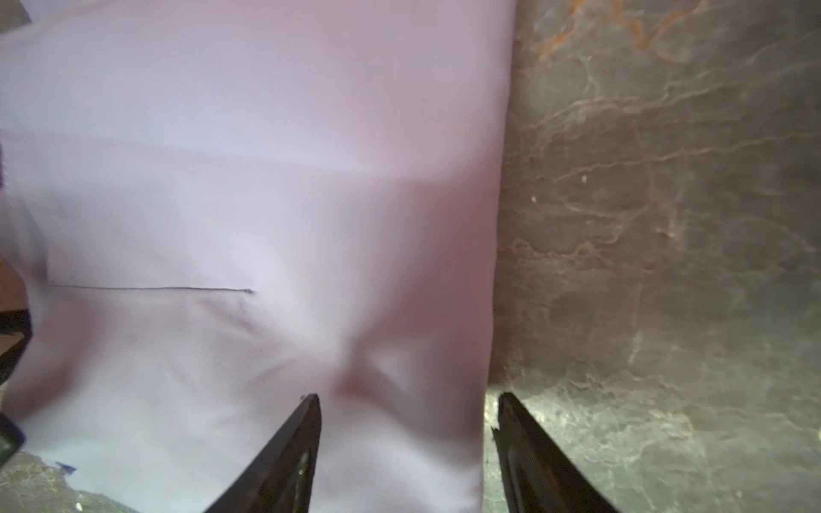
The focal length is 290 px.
What is the vertical displacement of the cloth @ <266, 178> from the gripper axis in the gripper's own frame? Roughly is fine. Answer in a sentence. Answer: The up/down move of the end effector in its own frame that lines it up with the cloth @ <266, 178> is 64mm up.
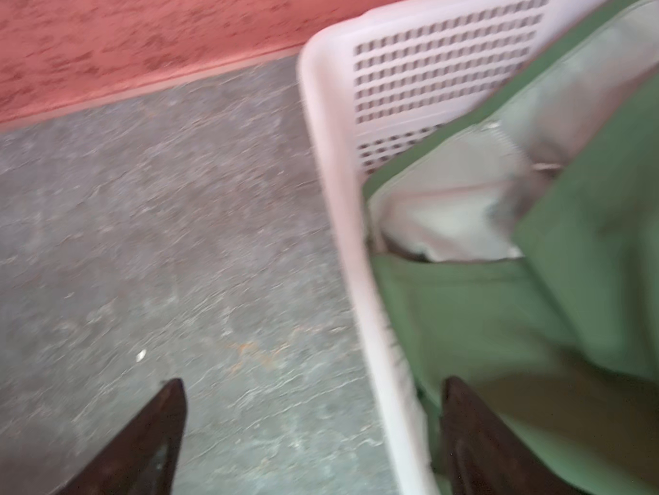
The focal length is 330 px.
What is the vertical displacement of the white basket @ <332, 134> from the gripper axis in the gripper's own frame? Roughly is fine. Answer in a sentence. Answer: The up/down move of the end effector in its own frame that lines it up with the white basket @ <332, 134> is 30mm up.
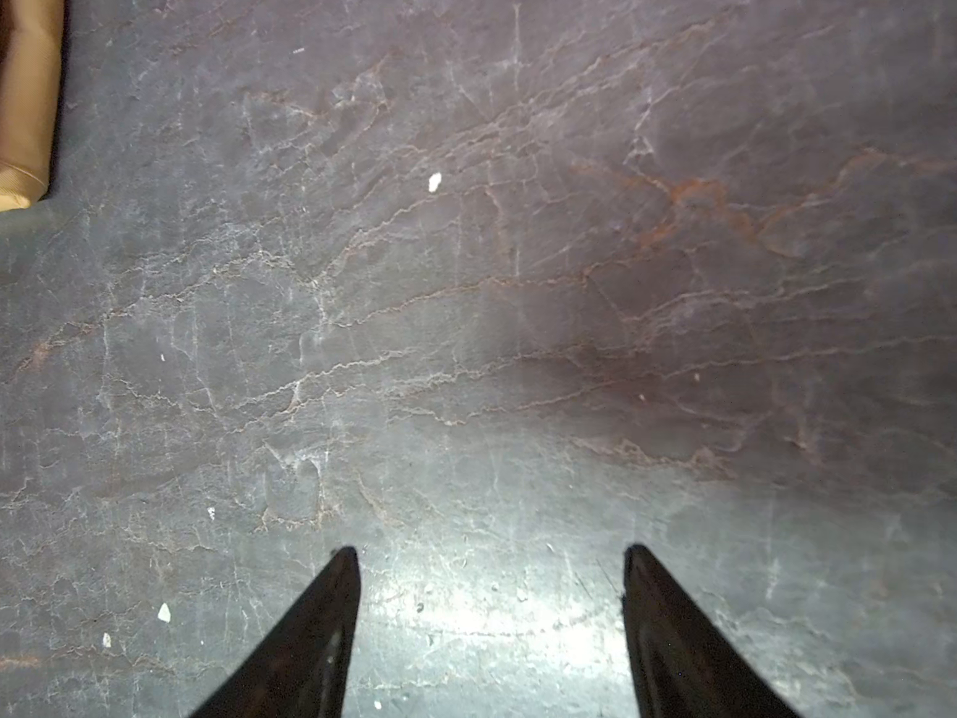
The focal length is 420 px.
What is the vertical displacement of the mustard skirt @ <22, 106> from the gripper axis in the gripper's own frame? Roughly is fine. Answer in a sentence. Answer: The up/down move of the end effector in its own frame that lines it up with the mustard skirt @ <22, 106> is 90mm up.
